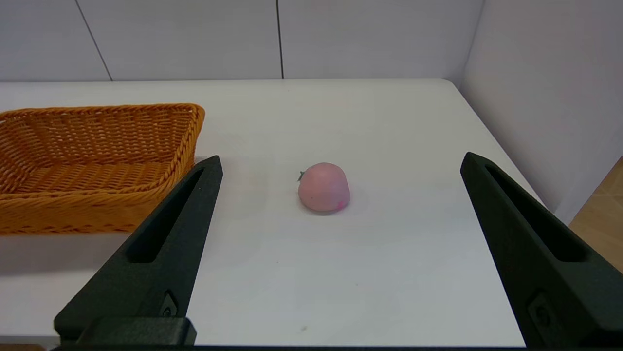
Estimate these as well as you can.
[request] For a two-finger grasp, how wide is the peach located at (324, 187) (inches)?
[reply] It's about 2.3in across.
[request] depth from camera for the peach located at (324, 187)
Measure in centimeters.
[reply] That's 34.5cm.
